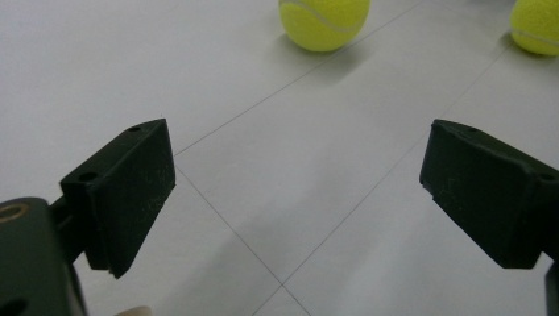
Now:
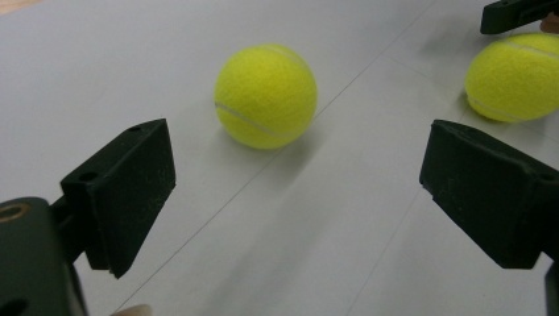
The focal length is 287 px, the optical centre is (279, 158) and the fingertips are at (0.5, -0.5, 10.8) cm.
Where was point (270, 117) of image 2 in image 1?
[330, 6]
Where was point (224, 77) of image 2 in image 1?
out of view
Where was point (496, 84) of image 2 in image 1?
[543, 8]
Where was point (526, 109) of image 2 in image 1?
out of view
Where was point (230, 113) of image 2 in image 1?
[294, 4]
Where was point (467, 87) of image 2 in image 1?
[513, 20]
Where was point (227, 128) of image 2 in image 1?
[288, 30]
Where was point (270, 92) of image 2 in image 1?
out of view
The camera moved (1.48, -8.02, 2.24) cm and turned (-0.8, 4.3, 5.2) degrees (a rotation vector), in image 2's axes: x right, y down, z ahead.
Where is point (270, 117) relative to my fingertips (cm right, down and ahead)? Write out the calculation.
Same point in image 1: (330, 6)
Lens distortion: small
Without the rotation = (330, 6) rotated by (0.8, -4.3, -5.2) degrees = (294, -1)
Disparity in y = -1 − 117 = -118 px
Pixels from centre = -1 − 158 = -159 px
Depth = (focal length × move down − pixels from centre × move ahead) / disparity = (287 × (-8.02) − (-159) × 2.24) / (-118) = (-2301.74 − (-356.16)) / (-118) = -1945.58 / (-118) = 16.5 cm
Right of the camera = (x − centre x) × depth / focal length = (270 − 279) × 16.5 / 287 = -0.5 cm
Down from the camera = (y − centre y) × depth / focal length = (117 − 158) × 16.5 / 287 = -2.4 cm
Offset = (right, down, depth) − fingertips = (-0.5, -2.4, 16.5) − (0.5, -0.5, 10.8) = (-1.0, -1.9, 5.7) cm
Is that point where the fingertips would close? no
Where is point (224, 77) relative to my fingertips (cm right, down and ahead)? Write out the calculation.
Same point in image 1: out of view, so can't triangulate
Depth ≈ 16.7 cm
Right of the camera = (x − centre x) × depth / focal length = (224 − 279) × 16.7 / 287 = -3.2 cm
Down from the camera = (y − centre y) × depth / focal length = (77 − 158) × 16.7 / 287 = -4.7 cm
Offset = (right, down, depth) − fingertips = (-3.2, -4.7, 16.7) − (0.5, -0.5, 10.8) = (-3.7, -4.2, 5.9) cm
Is that point where the fingertips would close? no
